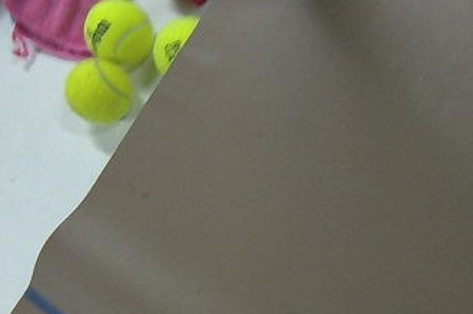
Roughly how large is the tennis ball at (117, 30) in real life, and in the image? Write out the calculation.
True span ≈ 6.8 cm
Edge pixels: (93, 6), (144, 58)
Span in the image = √((144 - 93)² + (58 - 6)²) = 73 px
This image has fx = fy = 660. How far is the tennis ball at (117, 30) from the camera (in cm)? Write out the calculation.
Distance = focal length × true span / span in the image = 660 × 6.8 / 73 = 61.5 cm
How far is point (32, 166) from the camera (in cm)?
69.1
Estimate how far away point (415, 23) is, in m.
0.488
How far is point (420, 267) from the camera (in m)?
0.443
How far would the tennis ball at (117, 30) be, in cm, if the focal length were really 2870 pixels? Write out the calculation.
Distance = focal length × true span / span in the image = 2870 × 6.8 / 73 = 267.3 cm
